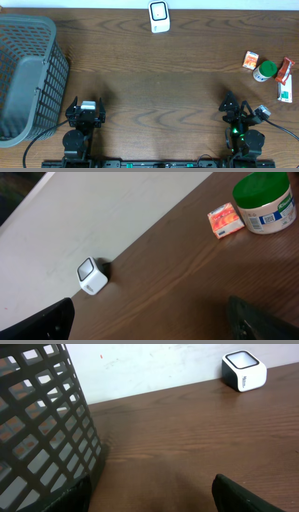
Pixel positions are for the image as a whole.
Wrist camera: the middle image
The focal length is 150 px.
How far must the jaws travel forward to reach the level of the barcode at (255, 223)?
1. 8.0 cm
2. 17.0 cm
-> 2
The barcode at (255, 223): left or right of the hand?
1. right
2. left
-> 1
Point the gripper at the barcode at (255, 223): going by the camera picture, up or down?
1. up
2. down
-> 1
